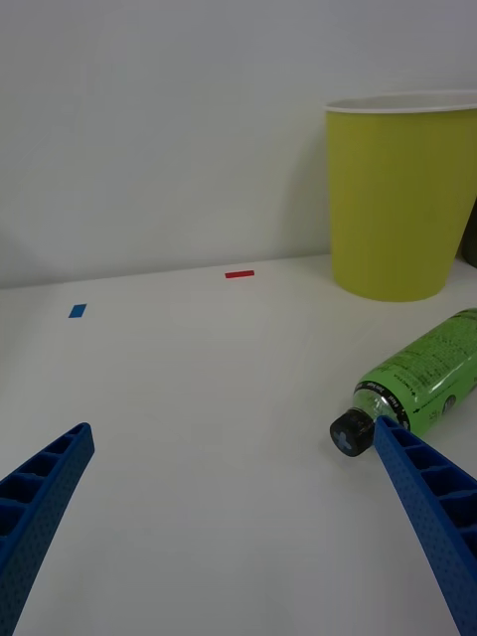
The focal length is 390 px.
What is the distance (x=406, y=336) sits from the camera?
1.475 feet

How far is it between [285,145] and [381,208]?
0.200m

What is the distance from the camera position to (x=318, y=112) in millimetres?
549

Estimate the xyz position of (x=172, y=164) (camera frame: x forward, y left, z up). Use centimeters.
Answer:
(56.9, 9.4, 22.7)

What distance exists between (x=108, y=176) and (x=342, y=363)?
424 mm

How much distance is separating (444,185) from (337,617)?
0.407 metres

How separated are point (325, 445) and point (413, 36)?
1.768 ft

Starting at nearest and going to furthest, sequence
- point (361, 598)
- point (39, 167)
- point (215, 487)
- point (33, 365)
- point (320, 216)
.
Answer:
point (361, 598)
point (215, 487)
point (33, 365)
point (39, 167)
point (320, 216)

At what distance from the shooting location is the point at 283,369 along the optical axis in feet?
1.370

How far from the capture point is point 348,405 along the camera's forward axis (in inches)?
14.31

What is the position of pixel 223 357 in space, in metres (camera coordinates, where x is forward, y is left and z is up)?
(0.444, 0.016, -0.042)

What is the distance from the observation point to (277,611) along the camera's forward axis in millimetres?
228

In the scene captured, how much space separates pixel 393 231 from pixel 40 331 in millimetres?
471

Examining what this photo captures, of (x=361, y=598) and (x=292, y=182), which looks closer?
(x=361, y=598)

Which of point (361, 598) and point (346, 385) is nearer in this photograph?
point (361, 598)

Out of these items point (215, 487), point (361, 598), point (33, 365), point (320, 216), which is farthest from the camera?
point (320, 216)

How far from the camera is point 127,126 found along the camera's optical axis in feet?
1.763

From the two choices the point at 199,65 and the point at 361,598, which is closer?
the point at 361,598

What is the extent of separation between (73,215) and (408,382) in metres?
0.528

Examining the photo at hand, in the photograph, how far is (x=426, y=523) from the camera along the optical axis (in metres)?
0.099

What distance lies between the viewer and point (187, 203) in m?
0.601

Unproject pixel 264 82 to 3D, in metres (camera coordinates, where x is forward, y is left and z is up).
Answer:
(0.523, -0.037, 0.320)

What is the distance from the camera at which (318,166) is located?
0.589 meters
